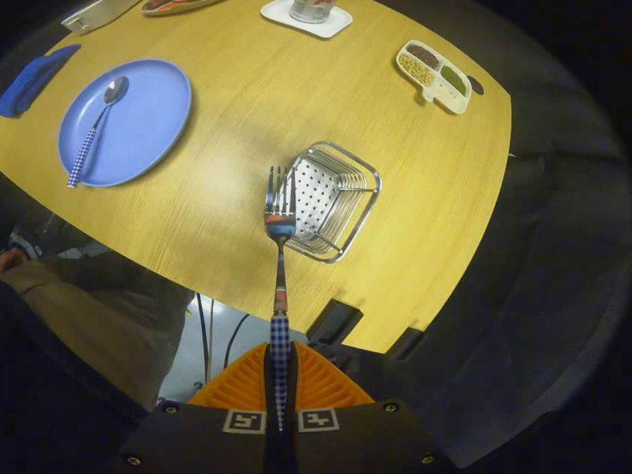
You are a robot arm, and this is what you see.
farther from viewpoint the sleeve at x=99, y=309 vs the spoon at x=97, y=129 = The sleeve
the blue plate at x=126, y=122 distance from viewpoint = 210 millimetres
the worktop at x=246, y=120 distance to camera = 260 millimetres
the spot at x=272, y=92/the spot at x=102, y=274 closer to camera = The spot at x=272, y=92
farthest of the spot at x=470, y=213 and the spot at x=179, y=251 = The spot at x=470, y=213
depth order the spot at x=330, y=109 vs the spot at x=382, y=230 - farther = The spot at x=382, y=230
